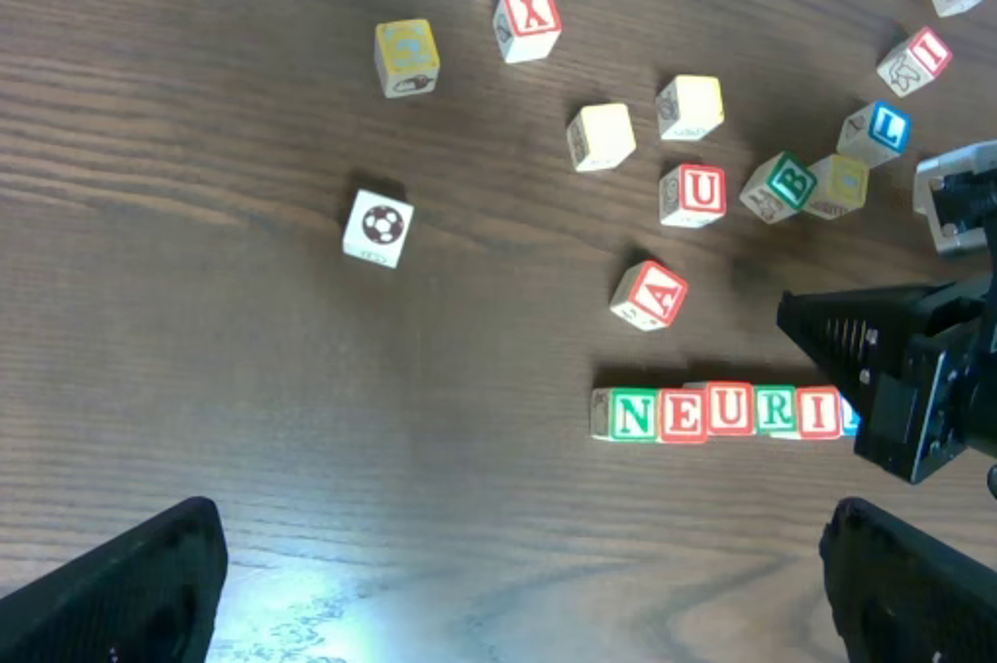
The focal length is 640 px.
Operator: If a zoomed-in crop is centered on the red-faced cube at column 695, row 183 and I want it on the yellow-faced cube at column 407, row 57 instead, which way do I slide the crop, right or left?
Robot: left
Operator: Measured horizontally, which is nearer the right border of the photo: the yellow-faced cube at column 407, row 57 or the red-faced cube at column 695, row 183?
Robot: the red-faced cube
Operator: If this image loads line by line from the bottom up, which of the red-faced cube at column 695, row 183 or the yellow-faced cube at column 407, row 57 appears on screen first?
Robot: the red-faced cube
